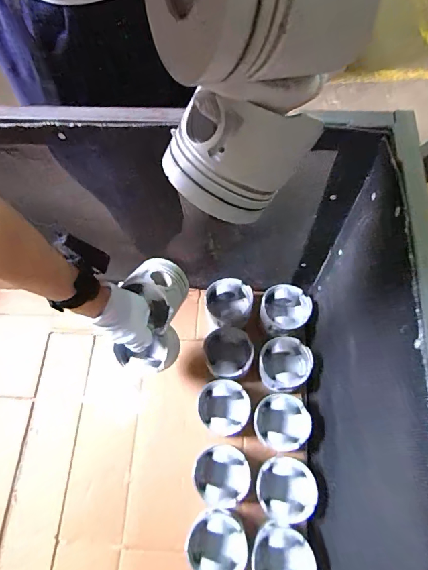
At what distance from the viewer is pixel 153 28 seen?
210mm

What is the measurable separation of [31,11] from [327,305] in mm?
571

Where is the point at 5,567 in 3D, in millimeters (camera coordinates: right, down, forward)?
(-345, 467, 623)

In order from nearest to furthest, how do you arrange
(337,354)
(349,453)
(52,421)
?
(349,453) → (337,354) → (52,421)

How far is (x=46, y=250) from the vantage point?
40.9cm

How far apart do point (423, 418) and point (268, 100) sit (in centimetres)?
27.1

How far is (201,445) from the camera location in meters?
0.702

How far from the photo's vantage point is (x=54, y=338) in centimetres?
78.7

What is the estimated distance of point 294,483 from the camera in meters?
0.638

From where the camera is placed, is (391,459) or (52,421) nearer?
(391,459)

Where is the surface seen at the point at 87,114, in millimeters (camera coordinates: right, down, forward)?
(-144, -194, 428)

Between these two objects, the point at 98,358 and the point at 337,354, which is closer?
the point at 337,354

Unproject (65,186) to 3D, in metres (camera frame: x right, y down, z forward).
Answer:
(-0.346, -0.230, 0.876)

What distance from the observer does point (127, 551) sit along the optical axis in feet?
2.082

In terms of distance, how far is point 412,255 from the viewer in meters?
0.342

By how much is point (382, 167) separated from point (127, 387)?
0.592 meters

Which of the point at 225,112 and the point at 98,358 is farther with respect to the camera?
the point at 98,358

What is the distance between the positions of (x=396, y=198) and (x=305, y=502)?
50.3 centimetres

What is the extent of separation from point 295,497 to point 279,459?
6.9 centimetres

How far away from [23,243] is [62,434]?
47.4 centimetres

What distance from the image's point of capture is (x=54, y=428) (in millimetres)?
718

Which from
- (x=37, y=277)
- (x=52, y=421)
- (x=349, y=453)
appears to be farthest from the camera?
(x=52, y=421)

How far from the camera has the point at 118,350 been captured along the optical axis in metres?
0.614
